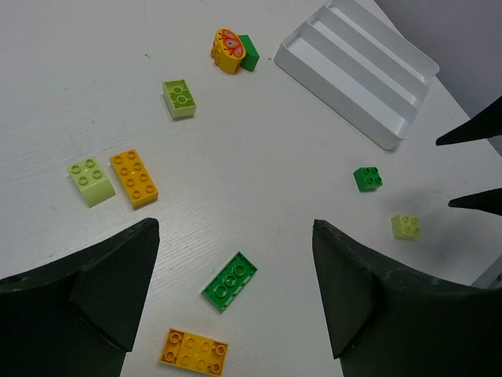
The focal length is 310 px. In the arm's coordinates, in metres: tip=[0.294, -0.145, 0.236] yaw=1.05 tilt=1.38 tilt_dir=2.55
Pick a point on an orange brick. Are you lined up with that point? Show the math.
Orange brick: at (194, 351)
Spot straight below the gripper: (177, 296)
Gap right in the picture ≈ 0.021 m
Gap up in the picture ≈ -0.055 m
Picture right, in the arm's axes = (cos(yaw), sin(yaw)) = (cos(1.05), sin(1.05)) = (0.498, 0.867)
Picture up, in the arm's axes = (-sin(yaw), cos(yaw)) = (-0.867, 0.498)
Move = gap right * picture right + gap up * picture up = 0.021 * (0.498, 0.867) + (-0.055) * (-0.867, 0.498) = (0.058, -0.009) m
Goal = tip + move = (0.294, -0.145) + (0.058, -0.009) = (0.352, -0.154) m
Distance to move = sqrt(0.058^2 + (-0.009)^2) = 0.059 m
Lined up (within 0.02 m)? 0.059 >= 0.02, so no
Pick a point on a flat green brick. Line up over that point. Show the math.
Flat green brick: at (230, 281)
Spot straight below the gripper: (177, 296)
Gap right in the picture ≈ 0.058 m
Gap up in the picture ≈ 0.018 m
Picture right, in the arm's axes = (cos(yaw), sin(yaw)) = (cos(1.05), sin(1.05)) = (0.498, 0.867)
Picture up, in the arm's axes = (-sin(yaw), cos(yaw)) = (-0.867, 0.498)
Move = gap right * picture right + gap up * picture up = 0.058 * (0.498, 0.867) + 0.018 * (-0.867, 0.498) = (0.013, 0.059) m
Goal = tip + move = (0.294, -0.145) + (0.013, 0.059) = (0.307, -0.086) m
Distance to move = sqrt(0.013^2 + 0.059^2) = 0.060 m
Already lined up (within 0.02 m)? 0.060 >= 0.02, so no
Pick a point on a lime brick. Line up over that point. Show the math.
Lime brick: at (91, 181)
Spot straight below the gripper: (177, 296)
Gap right in the picture ≈ -0.109 m
Gap up in the picture ≈ 0.112 m
Picture right, in the arm's axes = (cos(yaw), sin(yaw)) = (cos(1.05), sin(1.05)) = (0.498, 0.867)
Picture up, in the arm's axes = (-sin(yaw), cos(yaw)) = (-0.867, 0.498)
Move = gap right * picture right + gap up * picture up = -0.109 * (0.498, 0.867) + 0.112 * (-0.867, 0.498) = (-0.151, -0.039) m
Goal = tip + move = (0.294, -0.145) + (-0.151, -0.039) = (0.143, -0.184) m
Distance to move = sqrt((-0.151)^2 + (-0.039)^2) = 0.156 m
Already lined up (within 0.02 m)? 0.156 >= 0.02, so no
